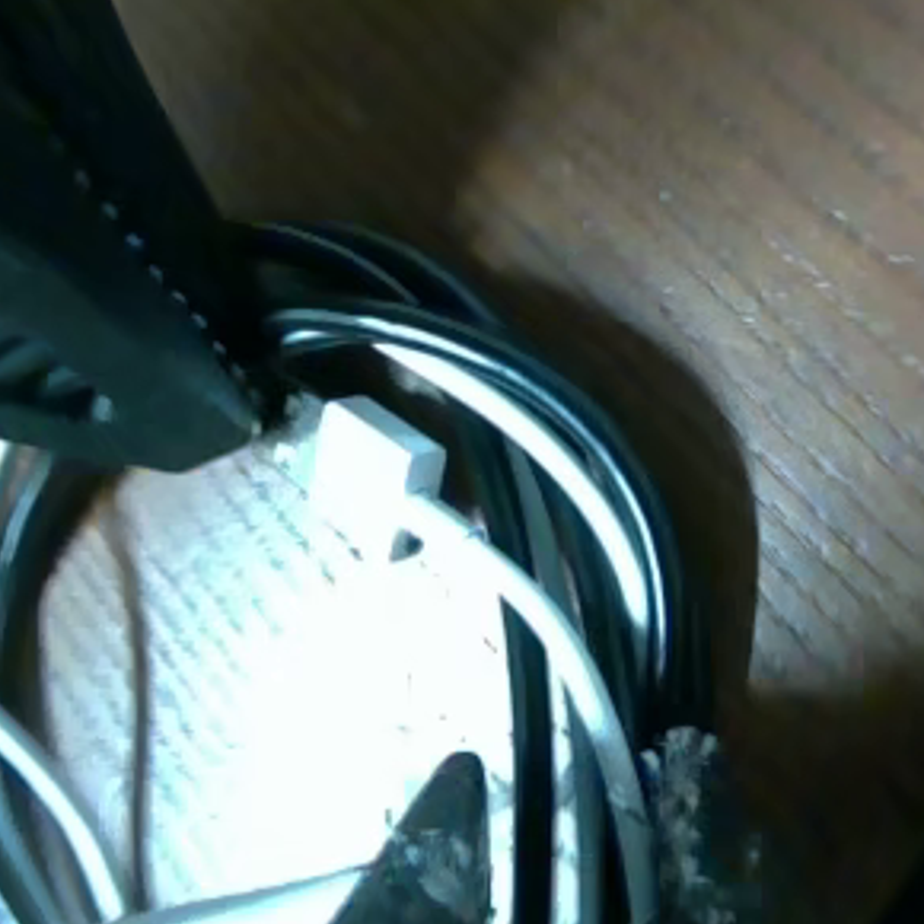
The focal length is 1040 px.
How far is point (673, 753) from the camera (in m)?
0.090
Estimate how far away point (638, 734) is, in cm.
9.6
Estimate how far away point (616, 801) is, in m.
0.093
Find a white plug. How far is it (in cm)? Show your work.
Location: (377, 469)
Endpoints: (342, 533), (397, 417)
Size in pixels = √((397 − 342)² + (533 − 417)²) = 128 px
True size ≈ 1.4 cm
Distance = focal length × true size ÷ size in pixels = 1040 × 1.4 ÷ 128 = 11.4 cm
